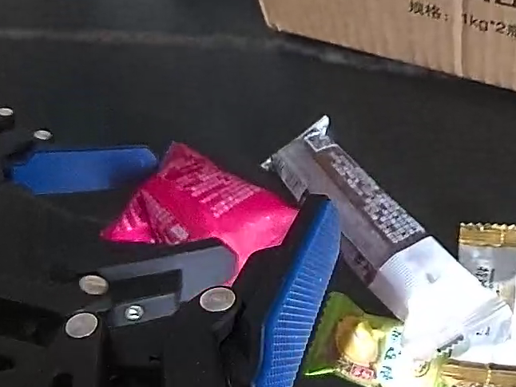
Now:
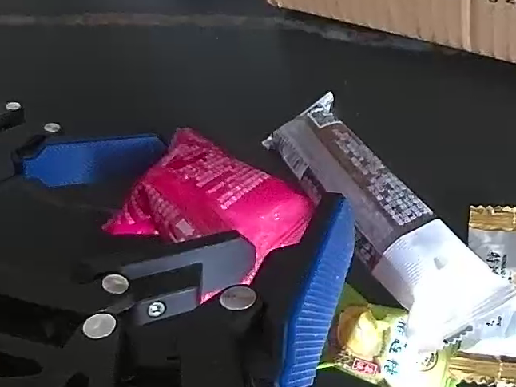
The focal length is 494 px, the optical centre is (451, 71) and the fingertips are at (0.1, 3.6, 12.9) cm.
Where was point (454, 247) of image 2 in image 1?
[445, 262]
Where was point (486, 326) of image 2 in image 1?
[475, 336]
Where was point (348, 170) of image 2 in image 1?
[344, 191]
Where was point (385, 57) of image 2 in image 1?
[380, 80]
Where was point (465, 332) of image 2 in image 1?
[456, 341]
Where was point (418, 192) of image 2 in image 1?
[411, 211]
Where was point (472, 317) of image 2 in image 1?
[463, 327]
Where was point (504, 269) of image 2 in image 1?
[492, 282]
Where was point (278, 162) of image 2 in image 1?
[276, 181]
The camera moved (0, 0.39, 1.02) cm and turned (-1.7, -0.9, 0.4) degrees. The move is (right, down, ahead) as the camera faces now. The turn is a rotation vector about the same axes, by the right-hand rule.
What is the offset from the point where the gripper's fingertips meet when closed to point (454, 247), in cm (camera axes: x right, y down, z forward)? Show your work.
Same point in image 1: (445, 262)
Lens distortion: small
Corrected for the turn = (445, 262) rotated by (1.7, 0.9, -0.4) degrees = (454, 245)
Parallax in y = 245 - 247 = -2 px, too small to triangulate
Depth by eye: about 13.7 cm
Right of the camera: about 0.1 cm
Down from the camera: about 5.1 cm
Offset = (right, down, depth) - fingertips = (0.1, 5.1, 13.7) - (0.1, 3.6, 12.9) = (0.0, 1.5, 0.8) cm
Would closing now pinch that exact spot? maybe
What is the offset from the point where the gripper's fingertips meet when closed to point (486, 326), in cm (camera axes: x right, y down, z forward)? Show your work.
Same point in image 1: (475, 336)
Lens distortion: too large to triangulate
Depth by eye: about 12.1 cm
Right of the camera: about 0.9 cm
Down from the camera: about 6.9 cm
Offset = (right, down, depth) - fingertips = (0.9, 6.9, 12.1) - (0.1, 3.6, 12.9) = (0.8, 3.3, -0.8) cm
Would closing now pinch that exact spot? no
